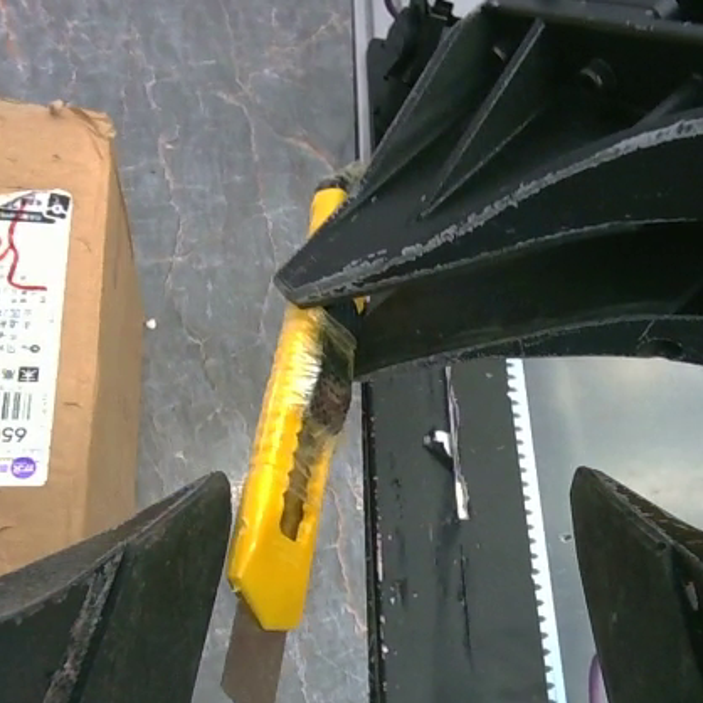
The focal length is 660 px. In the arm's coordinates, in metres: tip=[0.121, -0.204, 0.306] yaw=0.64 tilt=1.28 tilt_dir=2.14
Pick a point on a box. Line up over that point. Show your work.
Box: at (2, 315)
Going straight down, the gripper lands at: (288, 610)
Gap right in the image ≈ -0.131 m
Gap up in the image ≈ 0.089 m
Image right, in the arm's axes = (cos(yaw), sin(yaw)) = (cos(0.64), sin(0.64)) = (0.802, 0.597)
Image up, in the arm's axes = (-sin(yaw), cos(yaw)) = (-0.597, 0.802)
Move = gap right × image right + gap up × image up = -0.131 × (0.802, 0.597) + 0.089 × (-0.597, 0.802) = (-0.158, -0.007) m
Goal = tip + move = (0.121, -0.204) + (-0.158, -0.007) = (-0.037, -0.211) m
Distance to move = √((-0.158)² + (-0.007)²) = 0.158 m
Lined up before moving (within 0.02 m)? 0.158 ≥ 0.02, so no
